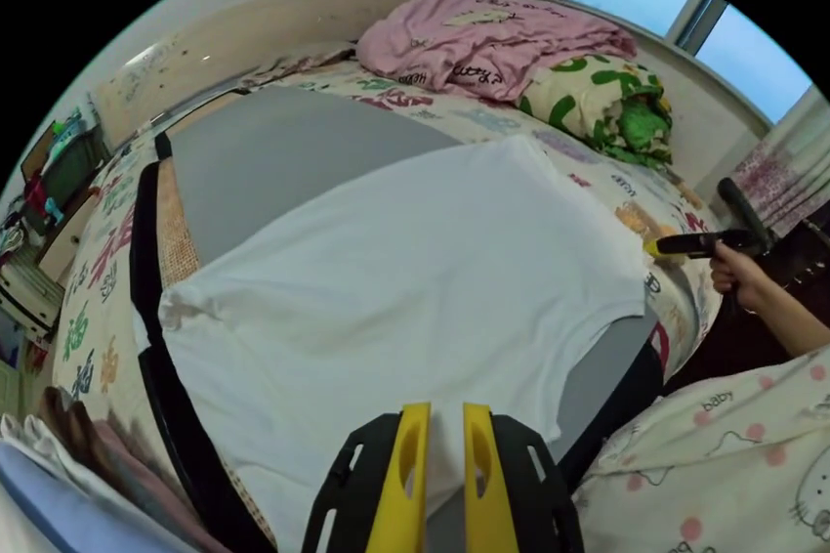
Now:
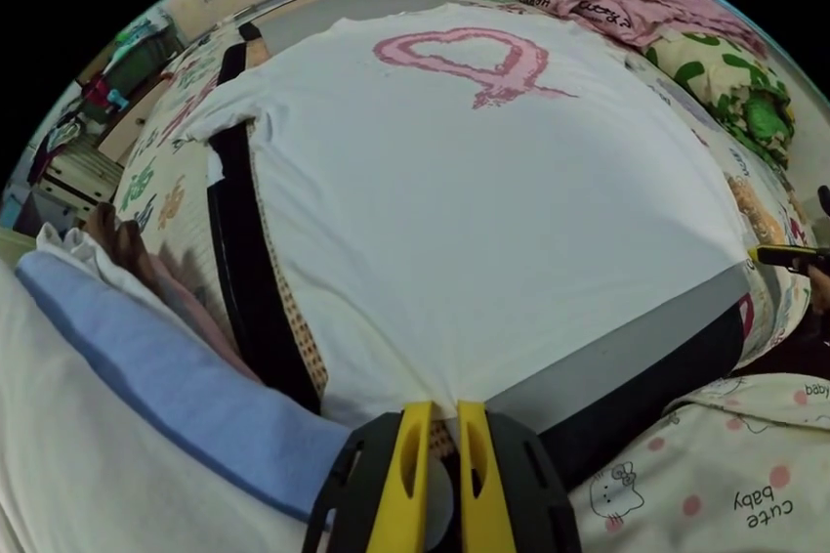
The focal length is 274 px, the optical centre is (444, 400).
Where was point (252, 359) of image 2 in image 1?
[216, 529]
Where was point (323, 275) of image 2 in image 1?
[256, 450]
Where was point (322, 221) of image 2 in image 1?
[243, 395]
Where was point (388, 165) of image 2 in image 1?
[288, 327]
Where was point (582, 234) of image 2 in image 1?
[474, 352]
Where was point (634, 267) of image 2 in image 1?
[530, 362]
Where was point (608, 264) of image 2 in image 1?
[504, 371]
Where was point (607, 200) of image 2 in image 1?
[493, 305]
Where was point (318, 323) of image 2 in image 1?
[264, 494]
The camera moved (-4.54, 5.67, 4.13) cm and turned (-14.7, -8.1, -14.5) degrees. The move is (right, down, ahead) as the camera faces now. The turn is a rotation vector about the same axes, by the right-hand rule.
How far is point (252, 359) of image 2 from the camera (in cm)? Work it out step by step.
Same point in image 1: (216, 529)
Lens distortion: too large to triangulate
Depth by eye ≈ 23.2 cm
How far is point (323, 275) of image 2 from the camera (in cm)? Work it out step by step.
Same point in image 1: (256, 450)
Lens distortion: too large to triangulate
Depth by eye ≈ 22.5 cm
